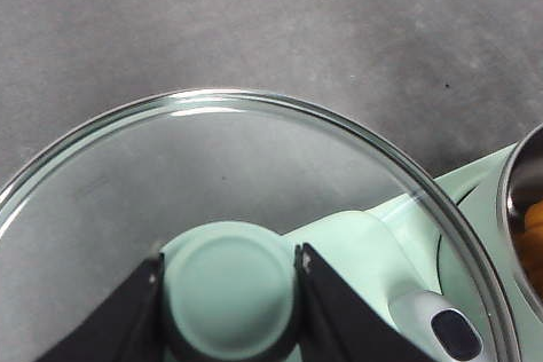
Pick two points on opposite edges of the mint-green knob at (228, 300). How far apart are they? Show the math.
True size: about 2.6 cm
Endpoints: (164, 300), (296, 300)
Size in the image = 296 - 164 = 132 px
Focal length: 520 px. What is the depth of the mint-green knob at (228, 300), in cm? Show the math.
Distance = focal length * true size / size in the image = 520 * 2.6 / 132 = 10.2 cm
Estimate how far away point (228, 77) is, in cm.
47.5
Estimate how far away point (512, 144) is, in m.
0.43
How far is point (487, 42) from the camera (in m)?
0.50
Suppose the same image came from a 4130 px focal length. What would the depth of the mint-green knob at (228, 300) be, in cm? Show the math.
Distance = focal length * true size / size in the image = 4130 * 2.6 / 132 = 81.3 cm
